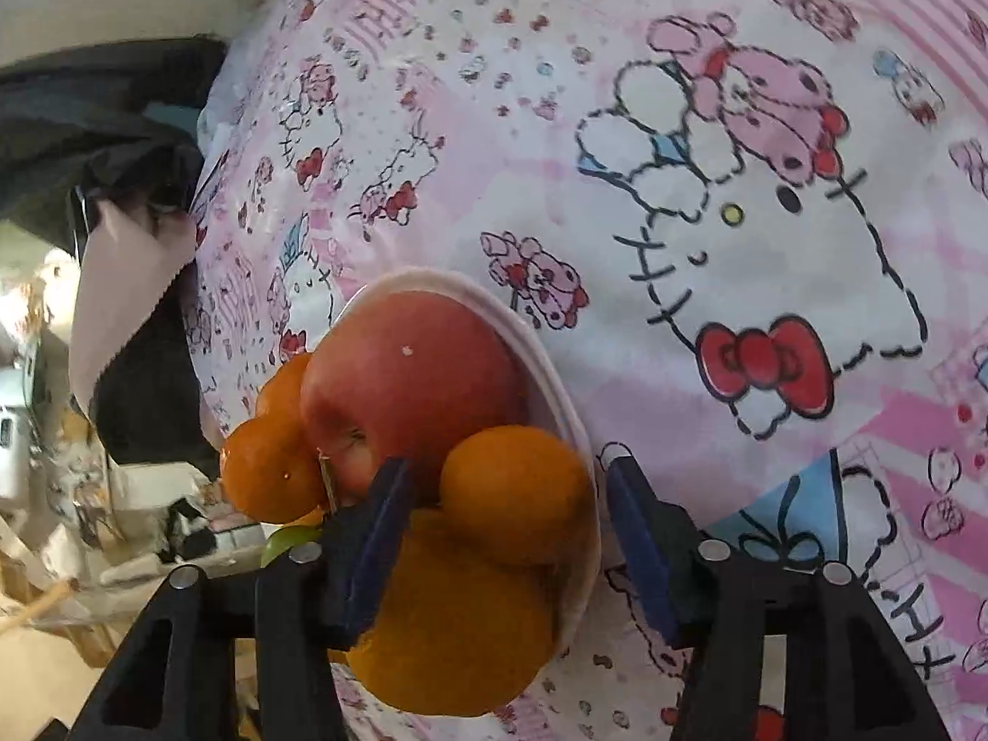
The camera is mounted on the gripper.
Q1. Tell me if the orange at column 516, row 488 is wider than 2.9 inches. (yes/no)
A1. no

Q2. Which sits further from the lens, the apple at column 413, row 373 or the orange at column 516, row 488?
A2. the apple

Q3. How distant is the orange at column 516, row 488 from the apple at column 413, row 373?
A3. about 1.9 inches

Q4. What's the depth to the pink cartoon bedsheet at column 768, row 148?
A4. about 4.1 inches

